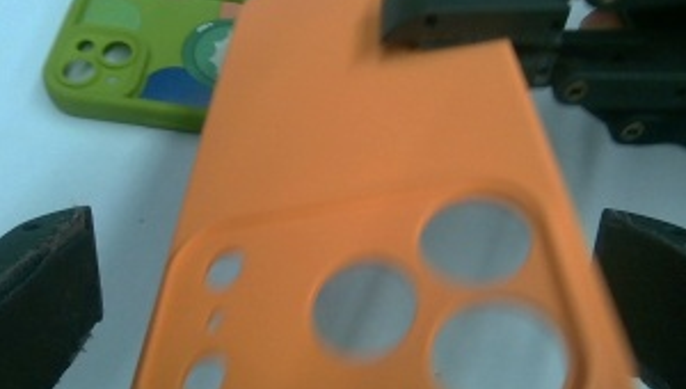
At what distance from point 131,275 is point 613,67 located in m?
0.165

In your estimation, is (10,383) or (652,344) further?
(652,344)

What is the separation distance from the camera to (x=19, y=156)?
0.609 feet

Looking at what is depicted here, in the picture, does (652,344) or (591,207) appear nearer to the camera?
(652,344)

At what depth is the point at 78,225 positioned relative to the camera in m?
0.077

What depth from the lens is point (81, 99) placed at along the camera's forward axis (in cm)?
19.1

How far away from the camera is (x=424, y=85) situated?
0.127 m

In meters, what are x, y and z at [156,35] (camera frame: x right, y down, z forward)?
(-0.083, -0.071, 0.213)

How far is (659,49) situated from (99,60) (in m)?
0.196

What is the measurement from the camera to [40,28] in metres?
0.214

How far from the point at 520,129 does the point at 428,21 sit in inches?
1.43

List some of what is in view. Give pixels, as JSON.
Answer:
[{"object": "orange phone case", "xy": [385, 262]}]

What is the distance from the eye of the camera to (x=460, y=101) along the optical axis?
0.121 meters

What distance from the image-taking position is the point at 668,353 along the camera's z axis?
0.081 m

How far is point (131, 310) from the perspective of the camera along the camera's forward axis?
0.170m

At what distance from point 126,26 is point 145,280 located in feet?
0.378

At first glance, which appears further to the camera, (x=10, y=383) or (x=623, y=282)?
(x=623, y=282)

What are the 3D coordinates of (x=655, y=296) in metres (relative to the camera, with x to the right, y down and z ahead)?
(0.049, 0.016, 0.082)
